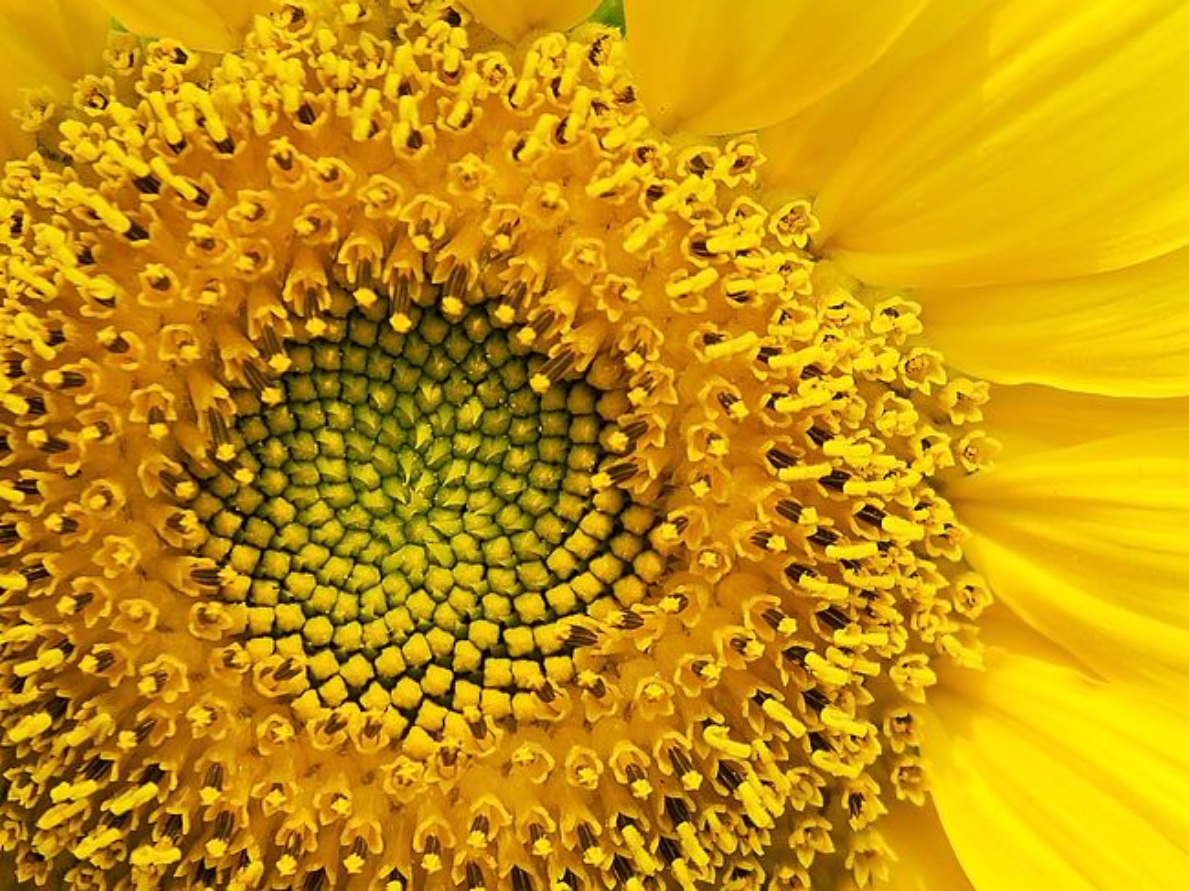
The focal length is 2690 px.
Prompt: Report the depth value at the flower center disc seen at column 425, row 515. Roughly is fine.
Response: 214 mm.

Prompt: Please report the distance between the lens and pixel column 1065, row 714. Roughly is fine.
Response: 220 mm.

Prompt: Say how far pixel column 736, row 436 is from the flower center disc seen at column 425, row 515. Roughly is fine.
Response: 26 mm.

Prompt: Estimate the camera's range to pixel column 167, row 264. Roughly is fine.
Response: 207 mm.

